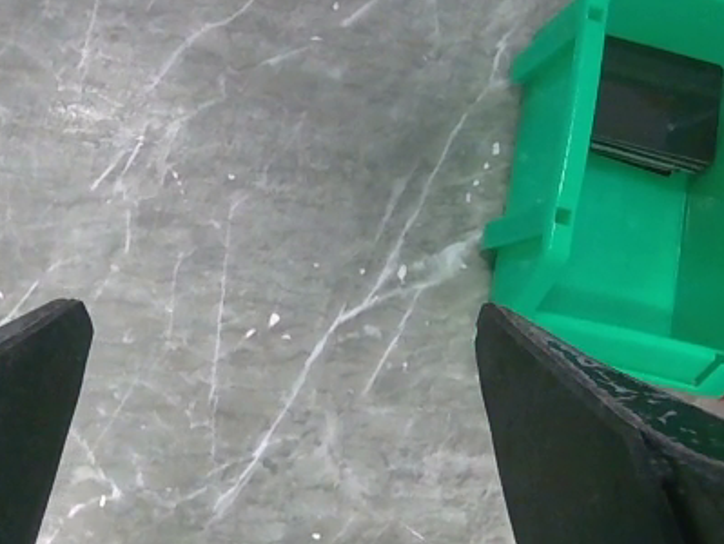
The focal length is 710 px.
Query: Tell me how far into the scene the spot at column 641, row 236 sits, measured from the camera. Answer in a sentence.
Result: The spot at column 641, row 236 sits 384 mm from the camera.
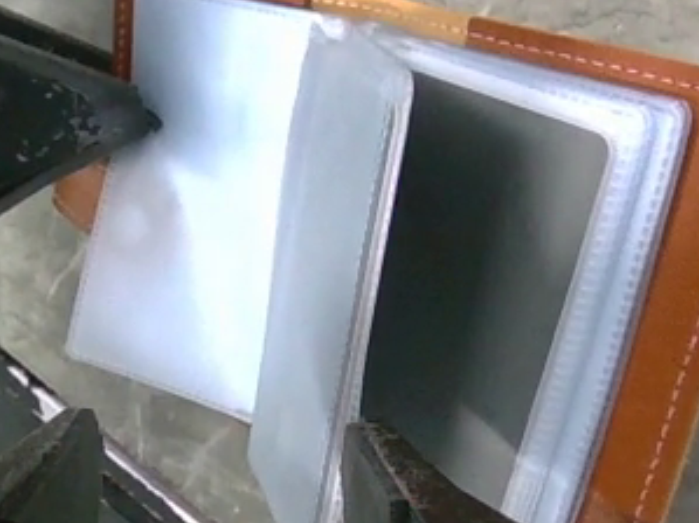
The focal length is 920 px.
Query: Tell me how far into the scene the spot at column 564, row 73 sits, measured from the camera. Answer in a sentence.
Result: The spot at column 564, row 73 sits 148 mm from the camera.
